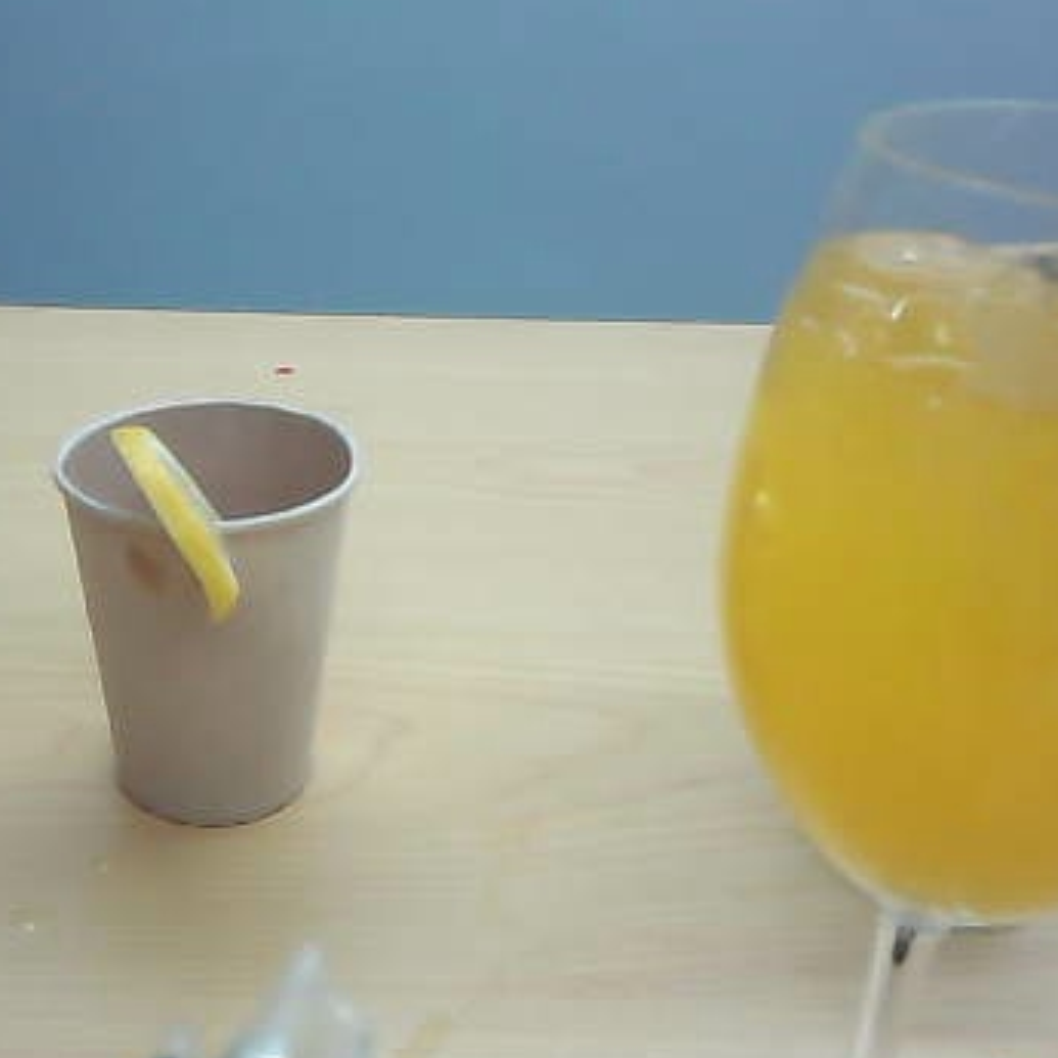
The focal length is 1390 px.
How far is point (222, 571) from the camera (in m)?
0.290
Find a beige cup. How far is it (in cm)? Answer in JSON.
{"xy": [213, 697], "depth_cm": 33.5}
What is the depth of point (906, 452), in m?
0.158
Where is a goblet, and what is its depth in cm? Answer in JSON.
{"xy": [995, 590], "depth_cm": 15.4}
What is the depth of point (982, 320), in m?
0.154
